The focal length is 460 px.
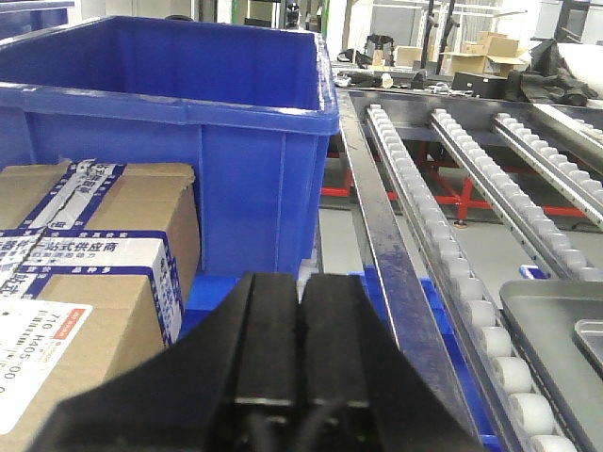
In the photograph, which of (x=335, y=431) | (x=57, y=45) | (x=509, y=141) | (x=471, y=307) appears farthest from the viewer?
(x=509, y=141)

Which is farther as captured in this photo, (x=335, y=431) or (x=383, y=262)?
(x=383, y=262)

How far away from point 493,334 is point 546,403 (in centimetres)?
6.9

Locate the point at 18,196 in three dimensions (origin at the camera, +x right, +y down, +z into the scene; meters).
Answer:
(-0.199, -0.006, 0.342)

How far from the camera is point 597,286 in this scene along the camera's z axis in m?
0.46

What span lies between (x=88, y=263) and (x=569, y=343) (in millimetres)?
385

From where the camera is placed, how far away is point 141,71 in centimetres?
77.6

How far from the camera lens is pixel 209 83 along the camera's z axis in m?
0.78

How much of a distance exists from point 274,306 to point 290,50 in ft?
2.29

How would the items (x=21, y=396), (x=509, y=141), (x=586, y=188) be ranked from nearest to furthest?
(x=21, y=396), (x=586, y=188), (x=509, y=141)

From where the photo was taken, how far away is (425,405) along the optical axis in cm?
7.1

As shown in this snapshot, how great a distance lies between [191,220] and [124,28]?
0.51 metres

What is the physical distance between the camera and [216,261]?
0.43 m

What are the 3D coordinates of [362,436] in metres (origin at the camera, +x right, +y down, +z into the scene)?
(0.011, 0.034, 0.069)

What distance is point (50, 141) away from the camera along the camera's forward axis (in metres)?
0.37

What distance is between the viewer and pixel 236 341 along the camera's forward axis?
0.279 feet

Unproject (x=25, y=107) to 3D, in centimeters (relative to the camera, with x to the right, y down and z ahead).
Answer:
(-19.8, -7.3, 34.9)

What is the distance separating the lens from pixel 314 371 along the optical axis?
0.08 meters

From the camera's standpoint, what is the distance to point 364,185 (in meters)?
0.62

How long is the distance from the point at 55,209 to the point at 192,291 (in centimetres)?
13.6

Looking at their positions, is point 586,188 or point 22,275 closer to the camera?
point 22,275

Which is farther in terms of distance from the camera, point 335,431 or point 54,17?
point 54,17

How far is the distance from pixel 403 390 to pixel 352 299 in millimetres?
31
